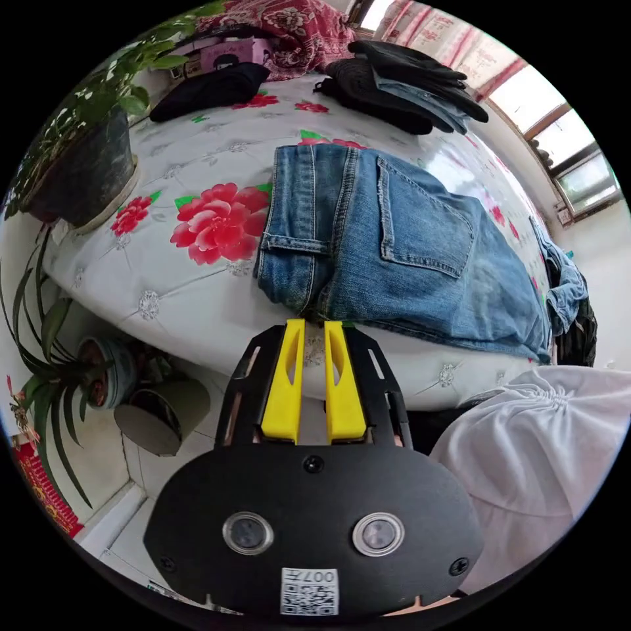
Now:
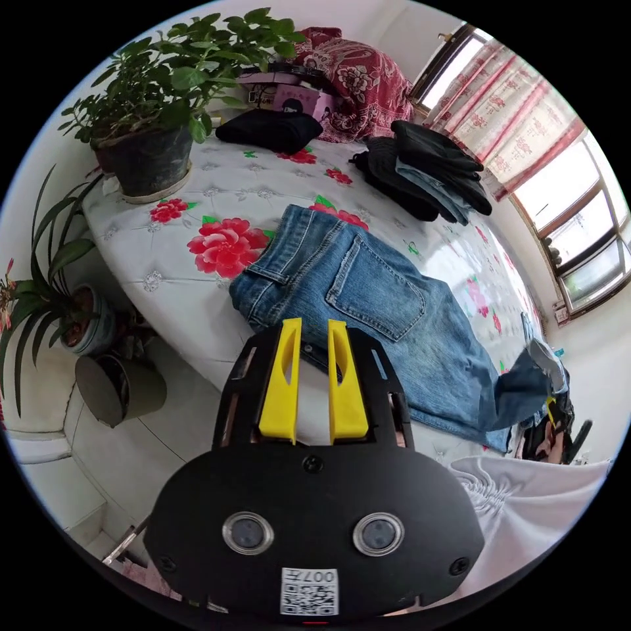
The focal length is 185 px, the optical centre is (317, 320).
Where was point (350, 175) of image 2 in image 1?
[324, 104]
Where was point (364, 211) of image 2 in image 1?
[358, 135]
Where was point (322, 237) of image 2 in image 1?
[340, 172]
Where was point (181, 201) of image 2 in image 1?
[142, 198]
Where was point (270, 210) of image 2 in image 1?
[253, 161]
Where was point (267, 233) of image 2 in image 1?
[263, 187]
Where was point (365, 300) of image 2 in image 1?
[419, 239]
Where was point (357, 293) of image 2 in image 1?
[409, 233]
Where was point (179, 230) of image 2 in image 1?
[153, 229]
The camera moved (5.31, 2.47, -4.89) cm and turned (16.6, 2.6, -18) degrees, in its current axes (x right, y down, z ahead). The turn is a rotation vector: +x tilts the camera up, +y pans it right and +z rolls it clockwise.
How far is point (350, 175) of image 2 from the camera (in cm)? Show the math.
Match in image 1: (324, 104)
Lens distortion: too large to triangulate
Estimated depth ~ 46.3 cm
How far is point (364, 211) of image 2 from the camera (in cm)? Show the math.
Match in image 1: (358, 135)
Lens distortion: too large to triangulate
Estimated depth ~ 40.7 cm
